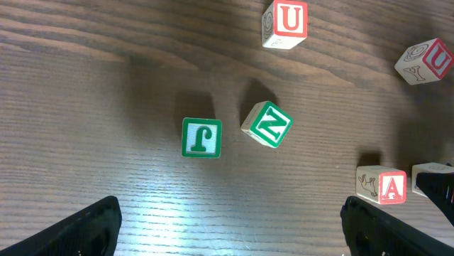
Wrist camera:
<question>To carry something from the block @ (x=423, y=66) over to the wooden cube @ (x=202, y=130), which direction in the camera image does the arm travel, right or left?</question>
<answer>left</answer>
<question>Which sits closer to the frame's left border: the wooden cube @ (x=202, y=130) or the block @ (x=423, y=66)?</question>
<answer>the wooden cube</answer>
